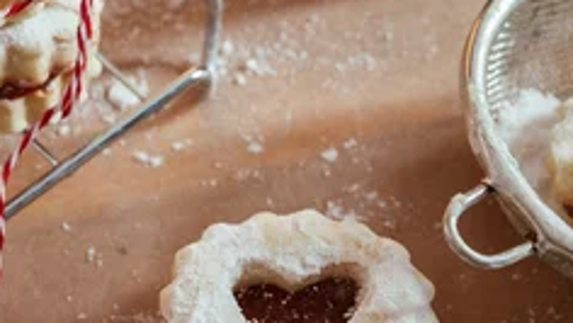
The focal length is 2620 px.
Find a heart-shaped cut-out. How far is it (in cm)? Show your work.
Pixel: (299, 316)
Endpoints: (244, 314), (348, 319)
Apparent size = sqrt((348 - 244)^2 + (319 - 314)^2) = 104 px
Real size ≈ 2.1 cm
Distance from the camera = focal length * real size / apparent size = 2620 * 2.1 / 104 = 52.9 cm
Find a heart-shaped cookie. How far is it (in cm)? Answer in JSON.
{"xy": [307, 321], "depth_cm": 52.2}
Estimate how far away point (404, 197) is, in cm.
56.0
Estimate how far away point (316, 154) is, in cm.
56.6
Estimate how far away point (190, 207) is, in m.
0.558
